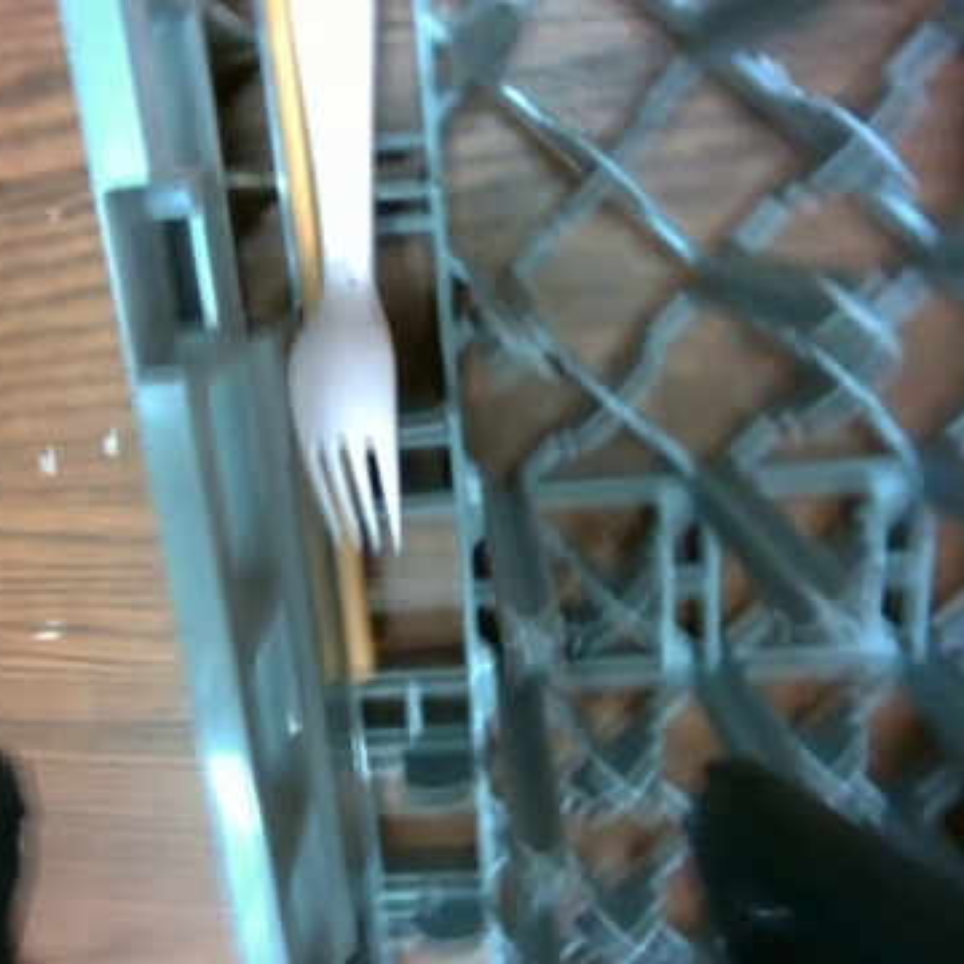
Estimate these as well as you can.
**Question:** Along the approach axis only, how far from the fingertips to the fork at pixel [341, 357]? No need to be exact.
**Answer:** 10 cm.

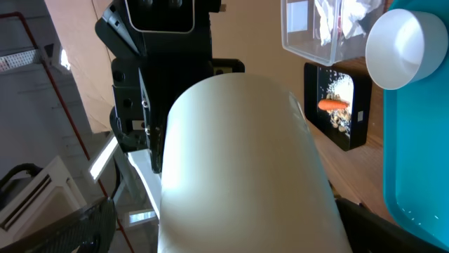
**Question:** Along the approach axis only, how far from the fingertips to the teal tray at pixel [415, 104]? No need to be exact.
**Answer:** 29 cm.

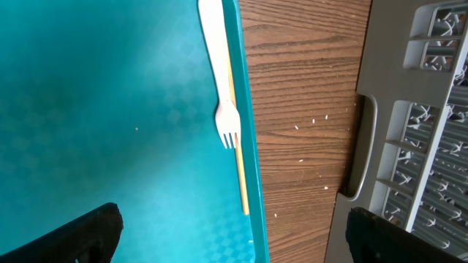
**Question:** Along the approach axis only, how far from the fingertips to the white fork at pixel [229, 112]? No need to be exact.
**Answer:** 16 cm.

